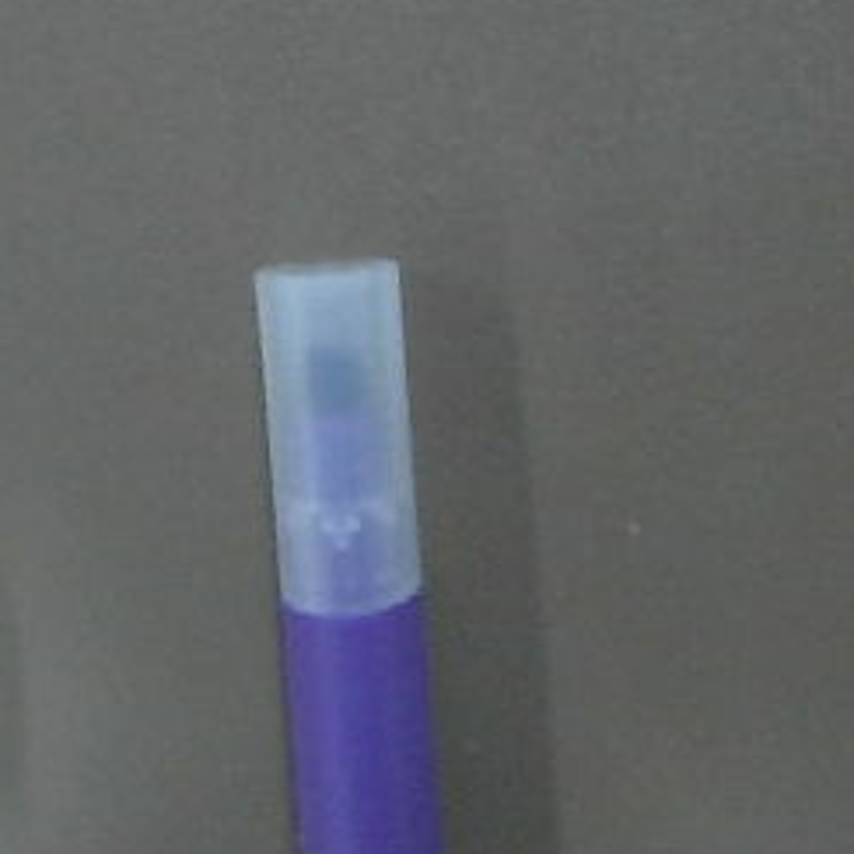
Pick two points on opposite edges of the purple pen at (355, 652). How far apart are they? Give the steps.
Actual size ≈ 1.6 cm
Opposite edges: (286, 658), (426, 647)
Size in the image = √((426 − 286)² + (658 − 647)²) = 140 px
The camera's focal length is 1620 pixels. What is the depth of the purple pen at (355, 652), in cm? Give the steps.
Depth = focal length × actual size ÷ size in the image = 1620 × 1.6 ÷ 140 = 18.5 cm
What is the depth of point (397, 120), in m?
0.19
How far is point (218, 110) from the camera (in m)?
0.19
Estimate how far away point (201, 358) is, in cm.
19.3
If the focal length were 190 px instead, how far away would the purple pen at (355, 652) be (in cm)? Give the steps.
Depth = focal length × actual size ÷ size in the image = 190 × 1.6 ÷ 140 = 2.2 cm
